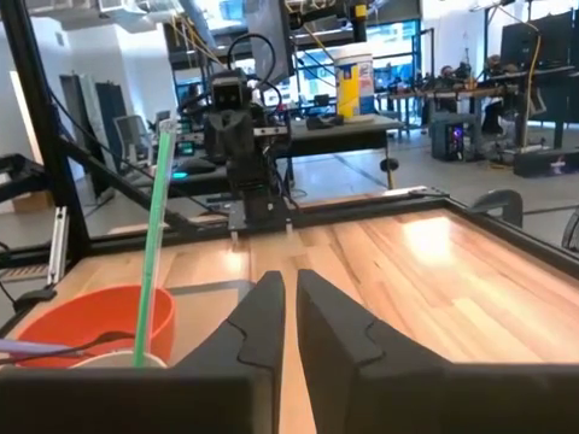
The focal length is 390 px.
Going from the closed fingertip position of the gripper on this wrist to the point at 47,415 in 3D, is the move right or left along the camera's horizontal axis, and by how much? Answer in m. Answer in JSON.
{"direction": "left", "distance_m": 0.024}

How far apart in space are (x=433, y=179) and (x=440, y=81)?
1.441 metres

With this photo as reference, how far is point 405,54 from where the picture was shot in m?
4.650

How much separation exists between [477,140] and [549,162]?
856 mm

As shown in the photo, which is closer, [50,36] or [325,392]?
[325,392]

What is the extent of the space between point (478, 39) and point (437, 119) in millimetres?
976

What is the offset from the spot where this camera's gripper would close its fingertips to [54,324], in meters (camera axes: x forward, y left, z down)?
(0.271, 0.241, 0.092)

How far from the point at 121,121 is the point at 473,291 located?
501.9 cm

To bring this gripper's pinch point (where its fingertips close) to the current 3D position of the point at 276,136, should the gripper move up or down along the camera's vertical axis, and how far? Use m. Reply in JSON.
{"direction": "up", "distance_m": 0.139}

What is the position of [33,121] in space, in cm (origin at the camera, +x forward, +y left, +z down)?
(64.4, 44.5, -16.7)

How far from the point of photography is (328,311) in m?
0.080

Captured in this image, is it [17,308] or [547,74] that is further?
[547,74]

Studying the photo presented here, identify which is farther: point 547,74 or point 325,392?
point 547,74

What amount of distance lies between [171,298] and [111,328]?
0.092 metres

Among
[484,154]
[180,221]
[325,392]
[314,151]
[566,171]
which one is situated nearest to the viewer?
[325,392]

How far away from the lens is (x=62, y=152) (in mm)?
670

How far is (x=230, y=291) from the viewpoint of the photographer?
54.9 centimetres

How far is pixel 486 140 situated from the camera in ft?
14.591

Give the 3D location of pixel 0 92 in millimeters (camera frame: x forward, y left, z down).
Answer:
(3765, 2963, -1284)

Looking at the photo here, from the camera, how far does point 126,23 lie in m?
4.537

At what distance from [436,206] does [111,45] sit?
501.6cm

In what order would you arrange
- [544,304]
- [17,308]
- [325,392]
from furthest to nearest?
[17,308] → [544,304] → [325,392]

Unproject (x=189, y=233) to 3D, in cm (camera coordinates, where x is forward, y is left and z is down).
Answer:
(75.1, 19.4, 3.2)

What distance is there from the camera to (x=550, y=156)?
3639mm

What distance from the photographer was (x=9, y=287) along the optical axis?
2.177 feet

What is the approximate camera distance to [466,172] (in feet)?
12.925

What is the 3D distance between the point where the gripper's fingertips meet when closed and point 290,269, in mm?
490
